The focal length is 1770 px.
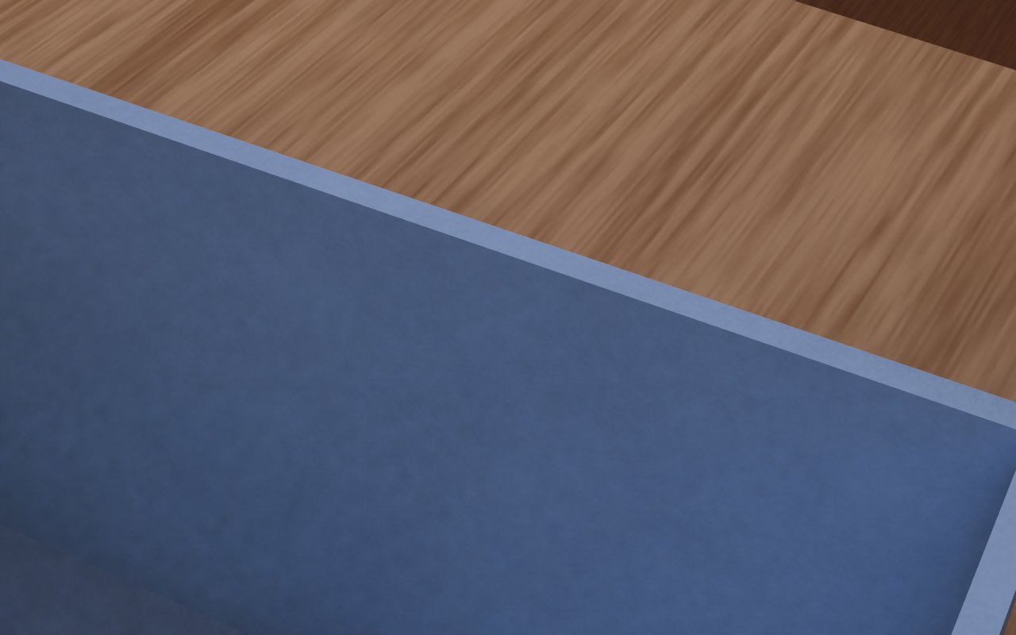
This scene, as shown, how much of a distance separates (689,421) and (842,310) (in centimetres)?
18.0

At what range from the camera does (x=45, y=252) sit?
0.297 metres

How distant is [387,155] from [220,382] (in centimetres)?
17.5

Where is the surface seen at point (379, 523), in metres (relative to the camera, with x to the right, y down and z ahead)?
(-0.022, 0.035, 0.300)

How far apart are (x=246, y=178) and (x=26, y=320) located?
0.071 metres

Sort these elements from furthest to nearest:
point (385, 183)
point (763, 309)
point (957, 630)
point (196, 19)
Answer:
1. point (196, 19)
2. point (385, 183)
3. point (763, 309)
4. point (957, 630)

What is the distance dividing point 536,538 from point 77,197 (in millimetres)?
92

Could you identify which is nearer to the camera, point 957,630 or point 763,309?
point 957,630

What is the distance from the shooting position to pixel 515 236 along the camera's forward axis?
0.250 meters

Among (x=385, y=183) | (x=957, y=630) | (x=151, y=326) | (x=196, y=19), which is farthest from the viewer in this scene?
(x=196, y=19)

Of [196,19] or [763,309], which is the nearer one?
[763,309]

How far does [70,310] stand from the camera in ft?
0.997

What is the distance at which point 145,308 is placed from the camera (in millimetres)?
294

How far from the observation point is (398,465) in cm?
28.8

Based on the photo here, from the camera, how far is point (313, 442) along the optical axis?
29.5 centimetres

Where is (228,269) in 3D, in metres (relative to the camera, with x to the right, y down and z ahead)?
(-0.044, -0.008, 0.277)

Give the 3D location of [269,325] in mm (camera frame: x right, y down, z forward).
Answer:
(-38, 1, 281)

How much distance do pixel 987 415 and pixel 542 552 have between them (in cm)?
8.5

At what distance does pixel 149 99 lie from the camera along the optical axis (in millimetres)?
478

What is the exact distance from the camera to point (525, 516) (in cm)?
28.1

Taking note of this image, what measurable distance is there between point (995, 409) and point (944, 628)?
0.041 meters

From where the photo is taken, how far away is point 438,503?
11.38 inches
